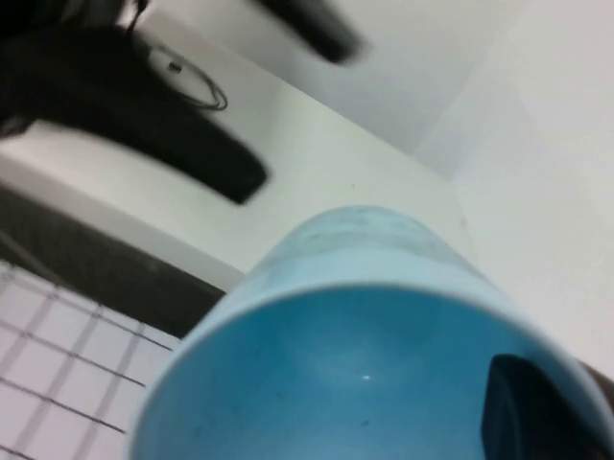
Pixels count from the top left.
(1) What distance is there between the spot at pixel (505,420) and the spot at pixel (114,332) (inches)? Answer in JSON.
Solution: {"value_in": 16.2}
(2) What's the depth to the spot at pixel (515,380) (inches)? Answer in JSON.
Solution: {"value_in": 3.9}
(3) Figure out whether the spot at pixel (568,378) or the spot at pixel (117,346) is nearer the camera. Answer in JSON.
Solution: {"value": "spot at pixel (568,378)"}
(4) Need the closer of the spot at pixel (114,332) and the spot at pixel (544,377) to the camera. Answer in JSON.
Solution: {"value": "spot at pixel (544,377)"}
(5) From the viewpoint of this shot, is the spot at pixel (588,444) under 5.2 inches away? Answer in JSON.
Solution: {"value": true}
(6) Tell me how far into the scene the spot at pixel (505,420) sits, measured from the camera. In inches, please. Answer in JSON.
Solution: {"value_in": 3.9}
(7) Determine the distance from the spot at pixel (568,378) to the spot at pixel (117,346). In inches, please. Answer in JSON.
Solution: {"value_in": 16.0}
